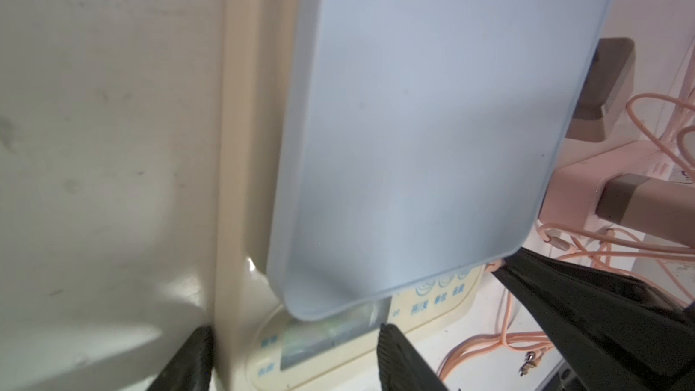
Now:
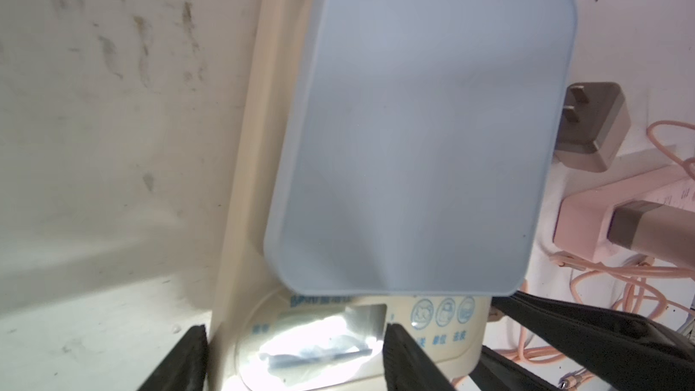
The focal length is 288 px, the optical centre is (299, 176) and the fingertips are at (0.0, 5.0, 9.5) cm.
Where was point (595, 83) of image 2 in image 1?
[610, 39]
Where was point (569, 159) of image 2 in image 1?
[574, 127]
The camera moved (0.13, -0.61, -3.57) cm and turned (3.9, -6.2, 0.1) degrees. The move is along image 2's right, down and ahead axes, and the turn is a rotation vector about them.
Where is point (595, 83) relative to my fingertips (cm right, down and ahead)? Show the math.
In image 1: (610, 39)
Lens distortion: small
Without the rotation = (610, 39) rotated by (-3.9, 6.2, -0.1) degrees = (674, 45)
Shift in x = 674 - 595 = 79 px
Pixels from centre = 674 - 299 = 375 px
Depth = (focal length · move right - pixels from centre · move ahead) / shift = (288 · 0.13 - 375 · (-3.57)) / 79 = (37.44 - (-1338.75)) / 79 = 1376.19 / 79 = 17.4 cm
Right of the camera ≈ 18.0 cm
Down from the camera ≈ -5.3 cm
From the fingertips = (right, down, depth) - fingertips = (18.0, -5.3, 17.4) - (0.0, 5.0, 9.5) = (18.0, -10.3, 7.9) cm
Between the fingers? no
